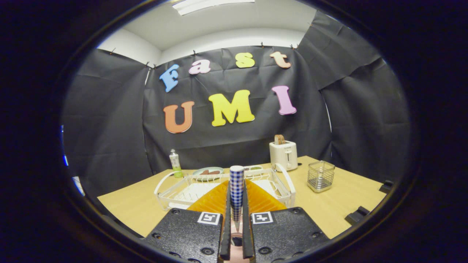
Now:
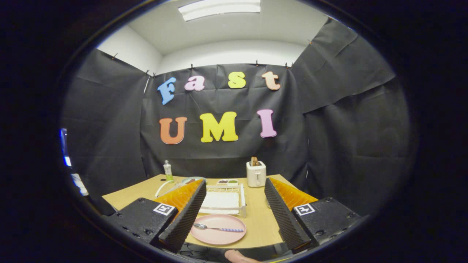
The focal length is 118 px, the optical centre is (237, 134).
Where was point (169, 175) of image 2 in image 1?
[177, 167]
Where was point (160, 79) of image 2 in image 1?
[161, 68]
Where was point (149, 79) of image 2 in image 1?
[150, 71]
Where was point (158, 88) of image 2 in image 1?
[161, 77]
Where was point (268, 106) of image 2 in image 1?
[282, 83]
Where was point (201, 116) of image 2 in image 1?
[210, 97]
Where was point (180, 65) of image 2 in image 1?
[182, 54]
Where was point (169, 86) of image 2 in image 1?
[172, 73]
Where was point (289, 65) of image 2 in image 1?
[295, 46]
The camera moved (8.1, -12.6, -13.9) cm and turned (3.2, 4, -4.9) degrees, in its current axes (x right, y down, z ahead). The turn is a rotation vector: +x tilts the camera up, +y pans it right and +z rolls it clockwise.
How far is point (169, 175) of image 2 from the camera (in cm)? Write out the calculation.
In image 1: (177, 167)
Lens distortion: too large to triangulate
Estimated depth ≈ 73.0 cm
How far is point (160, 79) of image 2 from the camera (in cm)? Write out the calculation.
In image 1: (161, 68)
Lens distortion: too large to triangulate
Estimated depth ≈ 110.4 cm
